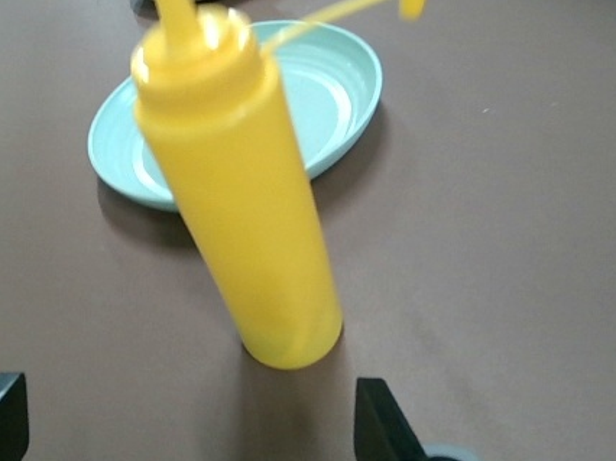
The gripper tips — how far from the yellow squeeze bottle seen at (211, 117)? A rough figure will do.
8 cm
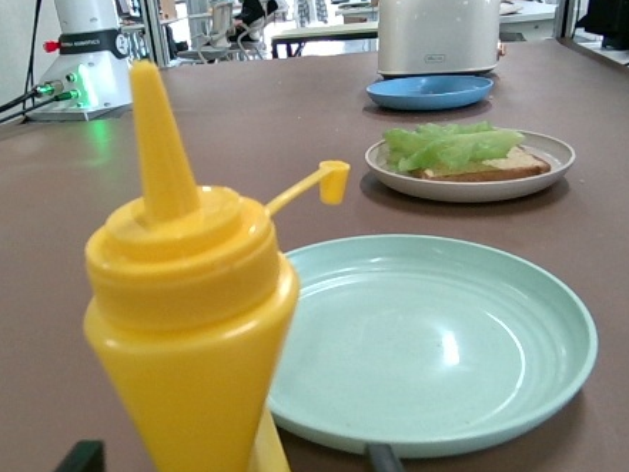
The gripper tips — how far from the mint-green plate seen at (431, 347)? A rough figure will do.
17 cm
